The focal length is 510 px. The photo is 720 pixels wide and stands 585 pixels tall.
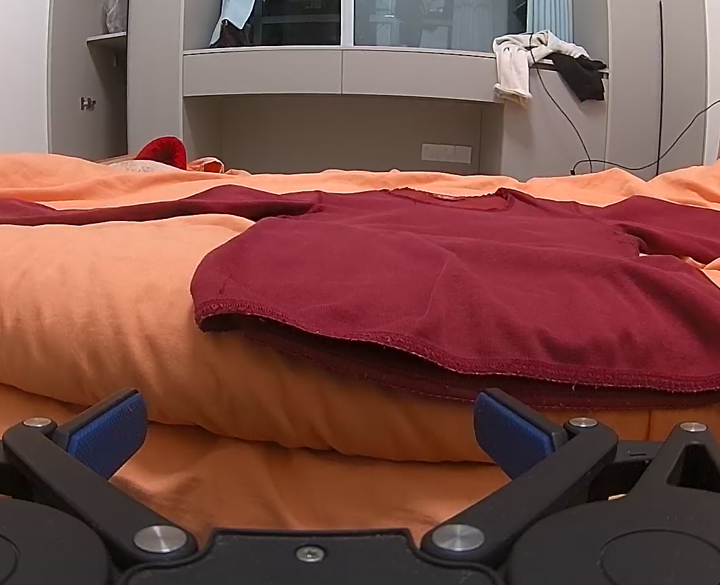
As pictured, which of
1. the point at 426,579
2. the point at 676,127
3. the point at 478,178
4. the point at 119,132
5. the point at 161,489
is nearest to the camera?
the point at 426,579

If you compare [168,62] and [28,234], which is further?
[168,62]

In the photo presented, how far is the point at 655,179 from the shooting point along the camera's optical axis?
863 mm

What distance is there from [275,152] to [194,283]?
239.3 cm

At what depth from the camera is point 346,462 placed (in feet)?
0.958

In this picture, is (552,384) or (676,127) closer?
(552,384)

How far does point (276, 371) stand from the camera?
0.900 feet

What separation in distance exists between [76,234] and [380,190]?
18.27 inches

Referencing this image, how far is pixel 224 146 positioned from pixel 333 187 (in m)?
1.975

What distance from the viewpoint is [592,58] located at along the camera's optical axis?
6.552 ft

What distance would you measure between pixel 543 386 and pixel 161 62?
220.0cm

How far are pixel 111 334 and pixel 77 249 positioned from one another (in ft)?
0.322

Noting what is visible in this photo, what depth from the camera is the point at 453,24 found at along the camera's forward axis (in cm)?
261.8

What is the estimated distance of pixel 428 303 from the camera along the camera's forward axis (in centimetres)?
29.3

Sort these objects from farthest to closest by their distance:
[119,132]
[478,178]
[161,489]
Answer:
[119,132] → [478,178] → [161,489]

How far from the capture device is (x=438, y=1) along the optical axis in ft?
8.464

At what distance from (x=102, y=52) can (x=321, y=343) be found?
8.265 ft

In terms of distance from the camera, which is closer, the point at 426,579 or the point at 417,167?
the point at 426,579

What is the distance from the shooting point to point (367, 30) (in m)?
2.619

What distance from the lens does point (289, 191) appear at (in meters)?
0.737

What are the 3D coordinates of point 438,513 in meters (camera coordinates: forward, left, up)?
(0.264, -0.045, -0.123)

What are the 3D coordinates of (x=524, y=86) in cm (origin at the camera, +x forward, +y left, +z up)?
(181.3, -65.7, 79.8)

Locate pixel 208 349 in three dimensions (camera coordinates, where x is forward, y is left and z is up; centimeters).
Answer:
(27.6, 8.4, -3.2)
